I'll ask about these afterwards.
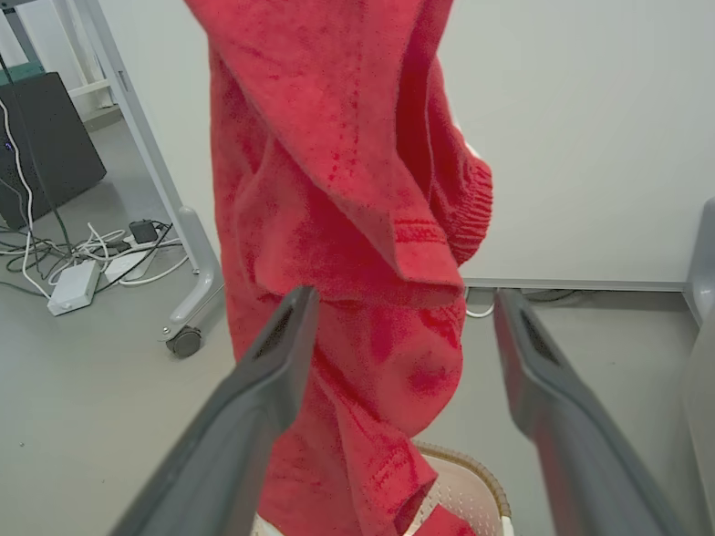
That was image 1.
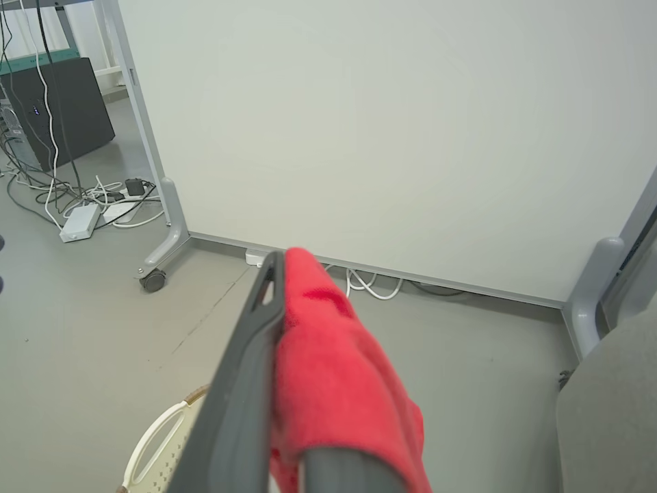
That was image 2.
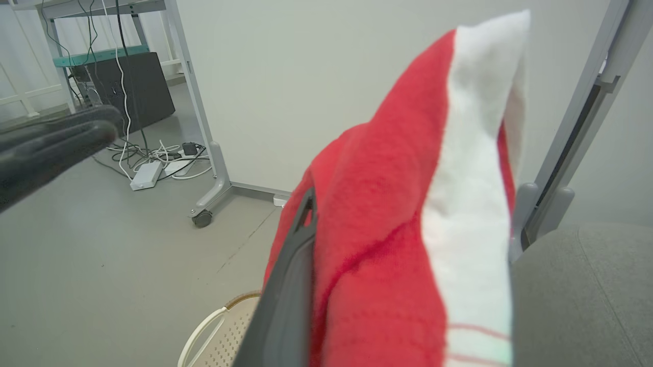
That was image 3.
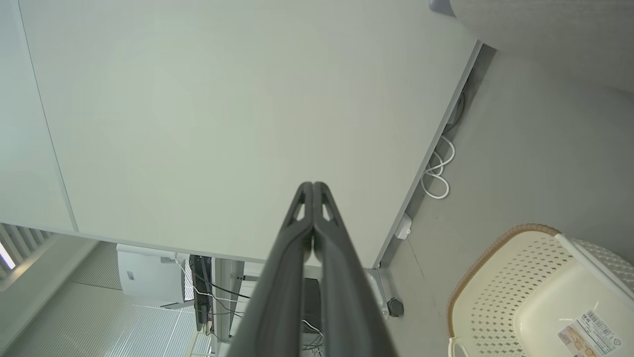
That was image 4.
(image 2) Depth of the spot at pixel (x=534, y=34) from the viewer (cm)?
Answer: around 49.0 cm
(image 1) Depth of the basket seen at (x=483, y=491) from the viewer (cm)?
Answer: around 42.7 cm
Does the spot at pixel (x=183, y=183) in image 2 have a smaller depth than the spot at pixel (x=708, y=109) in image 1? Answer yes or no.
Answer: no
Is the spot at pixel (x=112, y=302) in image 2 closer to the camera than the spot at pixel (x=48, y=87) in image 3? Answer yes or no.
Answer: yes
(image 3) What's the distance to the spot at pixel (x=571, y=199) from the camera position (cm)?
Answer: around 58.9 cm
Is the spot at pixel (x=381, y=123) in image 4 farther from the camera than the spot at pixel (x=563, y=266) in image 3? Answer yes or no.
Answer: yes
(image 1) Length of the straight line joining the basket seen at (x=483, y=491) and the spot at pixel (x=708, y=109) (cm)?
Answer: around 57.9 cm
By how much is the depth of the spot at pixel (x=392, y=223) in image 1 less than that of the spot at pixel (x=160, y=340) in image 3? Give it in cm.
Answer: 46.0 cm
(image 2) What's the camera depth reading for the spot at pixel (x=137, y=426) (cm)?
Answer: around 55.7 cm
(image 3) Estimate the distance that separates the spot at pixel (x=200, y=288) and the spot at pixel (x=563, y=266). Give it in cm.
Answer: around 76.1 cm
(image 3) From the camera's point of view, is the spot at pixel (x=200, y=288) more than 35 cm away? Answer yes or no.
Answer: yes
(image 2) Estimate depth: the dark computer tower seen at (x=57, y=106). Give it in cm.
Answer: around 141.3 cm
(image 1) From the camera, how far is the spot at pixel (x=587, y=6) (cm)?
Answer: around 54.1 cm
